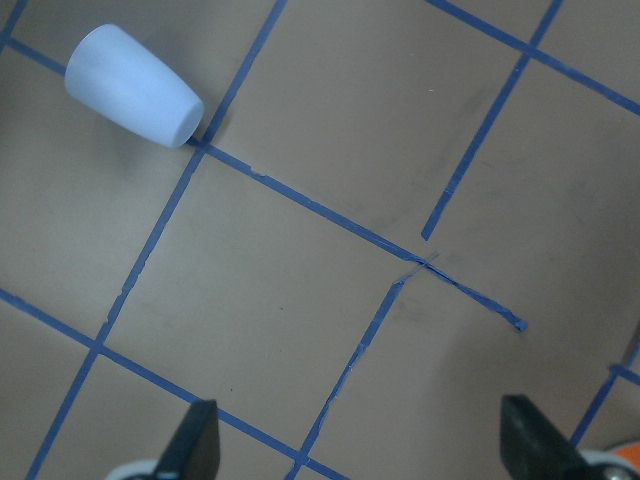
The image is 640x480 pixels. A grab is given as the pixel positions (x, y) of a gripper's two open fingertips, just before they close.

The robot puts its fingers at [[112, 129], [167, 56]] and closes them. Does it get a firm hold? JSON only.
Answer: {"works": true}

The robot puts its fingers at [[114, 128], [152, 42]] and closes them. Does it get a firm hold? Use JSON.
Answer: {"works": true}

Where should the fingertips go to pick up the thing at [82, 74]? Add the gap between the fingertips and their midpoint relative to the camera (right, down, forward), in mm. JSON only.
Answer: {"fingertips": [[116, 134], [166, 52]], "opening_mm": 90, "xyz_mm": [-169, -139, 435]}

